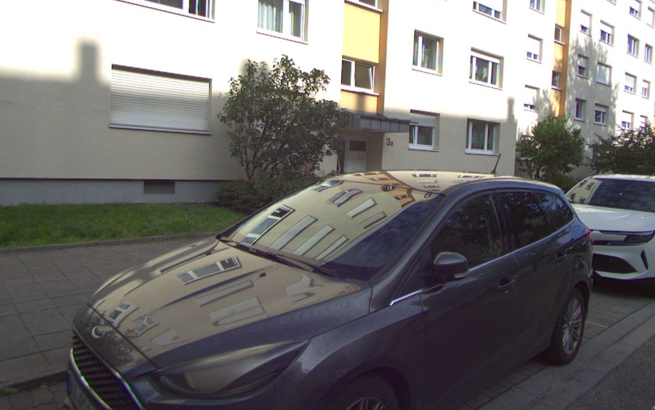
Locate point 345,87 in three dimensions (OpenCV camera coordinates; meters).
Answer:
(0.57, -3.68, 14.84)

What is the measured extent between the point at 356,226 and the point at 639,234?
13.4 feet

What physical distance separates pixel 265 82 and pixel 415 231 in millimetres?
6730

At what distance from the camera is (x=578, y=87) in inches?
1191

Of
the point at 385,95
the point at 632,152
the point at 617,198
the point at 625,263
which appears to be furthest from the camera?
the point at 632,152

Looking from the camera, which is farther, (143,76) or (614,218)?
(143,76)

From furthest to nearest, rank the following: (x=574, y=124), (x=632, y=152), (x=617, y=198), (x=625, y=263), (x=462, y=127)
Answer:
(x=632, y=152)
(x=574, y=124)
(x=462, y=127)
(x=617, y=198)
(x=625, y=263)

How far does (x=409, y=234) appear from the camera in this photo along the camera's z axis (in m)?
4.77

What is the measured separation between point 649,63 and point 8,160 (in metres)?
44.3

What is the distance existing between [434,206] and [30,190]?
9.36 metres

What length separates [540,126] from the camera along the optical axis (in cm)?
2383

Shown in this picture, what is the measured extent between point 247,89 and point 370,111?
18.1 ft

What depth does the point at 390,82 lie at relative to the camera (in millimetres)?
15699

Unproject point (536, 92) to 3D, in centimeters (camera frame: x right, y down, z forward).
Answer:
(1215, -633, 2743)

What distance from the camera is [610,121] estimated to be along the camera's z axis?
3405cm

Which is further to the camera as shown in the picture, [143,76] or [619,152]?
[619,152]

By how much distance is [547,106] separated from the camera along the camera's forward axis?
91.6 feet

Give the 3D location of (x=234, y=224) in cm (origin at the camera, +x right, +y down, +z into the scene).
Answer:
(-68, 13, 330)

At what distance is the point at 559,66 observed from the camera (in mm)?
29278

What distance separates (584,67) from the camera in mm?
32272

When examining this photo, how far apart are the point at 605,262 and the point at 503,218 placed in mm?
4098

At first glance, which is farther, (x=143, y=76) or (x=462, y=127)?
(x=462, y=127)

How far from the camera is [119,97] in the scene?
1029 centimetres
